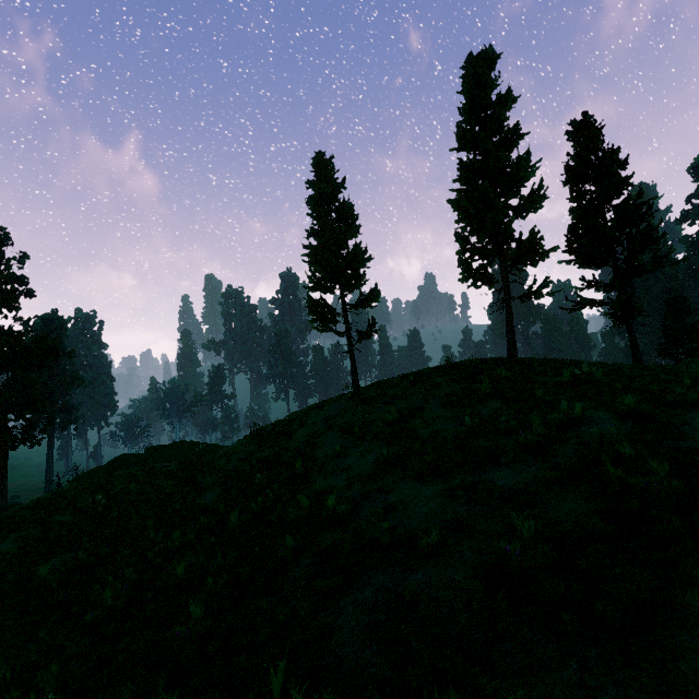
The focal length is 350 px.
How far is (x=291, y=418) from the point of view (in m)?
20.2

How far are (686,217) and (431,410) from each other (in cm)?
9991

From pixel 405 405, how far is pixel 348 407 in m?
4.07

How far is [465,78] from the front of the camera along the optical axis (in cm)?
1892

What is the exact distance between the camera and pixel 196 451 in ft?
75.2

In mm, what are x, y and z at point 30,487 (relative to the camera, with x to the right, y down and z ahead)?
(-66498, 28759, 72750)

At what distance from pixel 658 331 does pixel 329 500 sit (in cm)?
9960

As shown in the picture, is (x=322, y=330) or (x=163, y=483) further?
(x=322, y=330)

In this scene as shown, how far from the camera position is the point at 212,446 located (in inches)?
940

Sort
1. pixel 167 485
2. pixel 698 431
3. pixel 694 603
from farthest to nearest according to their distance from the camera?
pixel 167 485, pixel 698 431, pixel 694 603

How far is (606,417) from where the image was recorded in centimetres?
749

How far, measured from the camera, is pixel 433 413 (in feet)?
40.2

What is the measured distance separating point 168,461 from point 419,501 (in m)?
20.5

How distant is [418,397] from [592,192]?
720 inches

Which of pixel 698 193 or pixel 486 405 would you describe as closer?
pixel 486 405

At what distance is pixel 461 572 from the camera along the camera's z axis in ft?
12.1

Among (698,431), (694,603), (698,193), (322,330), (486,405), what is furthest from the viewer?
(698,193)

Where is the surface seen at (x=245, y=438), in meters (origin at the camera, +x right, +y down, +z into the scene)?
(-6.20, 5.29, 20.77)

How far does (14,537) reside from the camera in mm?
11320

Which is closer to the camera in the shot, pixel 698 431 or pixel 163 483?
pixel 698 431

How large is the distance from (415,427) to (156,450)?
1962 centimetres

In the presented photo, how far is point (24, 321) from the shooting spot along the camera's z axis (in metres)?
34.8

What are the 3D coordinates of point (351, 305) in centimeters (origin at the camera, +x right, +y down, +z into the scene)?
(10, -274, 2166)
